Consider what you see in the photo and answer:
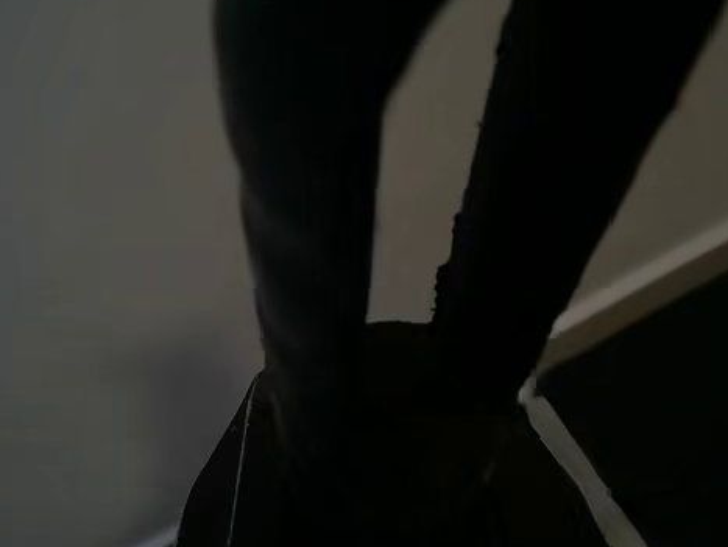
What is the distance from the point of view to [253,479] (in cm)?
7.1

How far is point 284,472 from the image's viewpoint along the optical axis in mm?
72

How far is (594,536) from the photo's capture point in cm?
6.8

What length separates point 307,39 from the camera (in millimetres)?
43

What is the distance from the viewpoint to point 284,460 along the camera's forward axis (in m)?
0.07

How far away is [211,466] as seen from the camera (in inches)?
2.88

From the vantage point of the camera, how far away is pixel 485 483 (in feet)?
0.23
